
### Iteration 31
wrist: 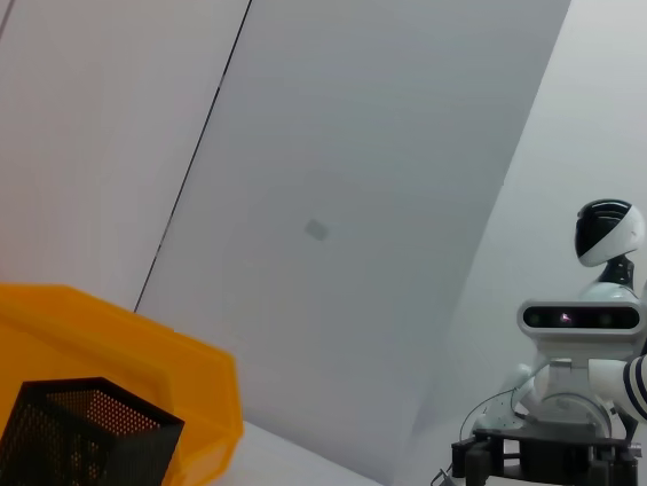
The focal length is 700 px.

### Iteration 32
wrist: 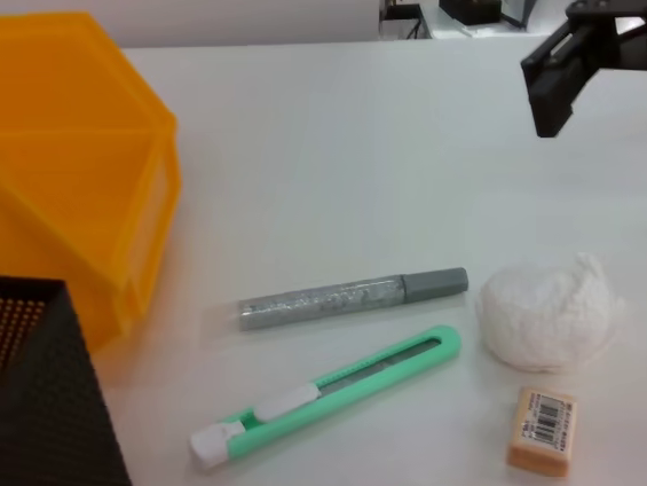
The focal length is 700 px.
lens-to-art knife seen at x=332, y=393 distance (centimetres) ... 29.1
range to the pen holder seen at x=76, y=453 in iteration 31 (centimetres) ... 37.7
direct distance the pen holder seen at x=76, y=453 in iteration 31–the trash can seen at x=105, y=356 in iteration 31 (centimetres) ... 13.5
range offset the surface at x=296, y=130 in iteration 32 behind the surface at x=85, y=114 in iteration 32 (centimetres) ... 12.0
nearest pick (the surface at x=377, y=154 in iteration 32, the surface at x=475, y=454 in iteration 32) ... surface at x=475, y=454 in iteration 32
